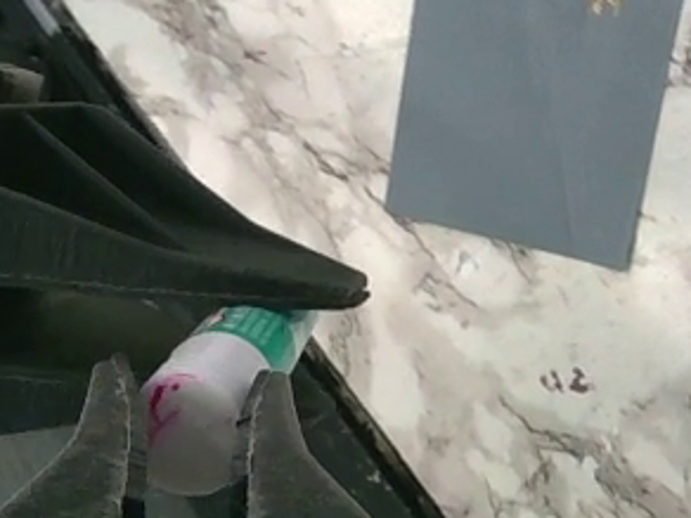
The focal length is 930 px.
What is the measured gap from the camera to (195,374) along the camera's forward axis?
0.139m

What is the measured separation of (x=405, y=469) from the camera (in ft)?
1.448

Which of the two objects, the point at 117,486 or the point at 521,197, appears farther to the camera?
the point at 521,197

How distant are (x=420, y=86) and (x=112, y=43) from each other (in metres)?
0.214

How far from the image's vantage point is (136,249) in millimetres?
165

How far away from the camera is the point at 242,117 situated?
475 millimetres

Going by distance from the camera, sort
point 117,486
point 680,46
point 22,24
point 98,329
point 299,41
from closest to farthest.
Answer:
point 117,486
point 98,329
point 680,46
point 299,41
point 22,24

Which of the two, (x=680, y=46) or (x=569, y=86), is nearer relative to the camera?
(x=680, y=46)

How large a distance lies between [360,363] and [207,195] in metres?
0.260

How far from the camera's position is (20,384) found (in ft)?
0.540

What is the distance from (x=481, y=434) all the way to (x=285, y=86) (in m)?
0.189

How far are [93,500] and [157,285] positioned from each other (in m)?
0.081

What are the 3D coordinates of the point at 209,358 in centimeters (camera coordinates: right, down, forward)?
(-2.2, 1.6, 14.6)

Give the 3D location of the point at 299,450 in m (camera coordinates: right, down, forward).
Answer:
(-0.005, 0.022, 0.106)

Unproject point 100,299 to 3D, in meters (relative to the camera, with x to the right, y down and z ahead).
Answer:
(-0.048, 0.008, 0.177)

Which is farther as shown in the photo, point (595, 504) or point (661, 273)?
point (595, 504)

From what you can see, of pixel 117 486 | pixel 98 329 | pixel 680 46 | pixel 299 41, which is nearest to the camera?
pixel 117 486

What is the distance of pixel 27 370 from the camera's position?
0.543ft

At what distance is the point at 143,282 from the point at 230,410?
39 millimetres

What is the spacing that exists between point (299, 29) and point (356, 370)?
6.52 inches

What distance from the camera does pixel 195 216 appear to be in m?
0.192

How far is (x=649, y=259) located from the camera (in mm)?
359

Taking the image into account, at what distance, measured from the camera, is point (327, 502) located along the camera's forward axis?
0.090 m
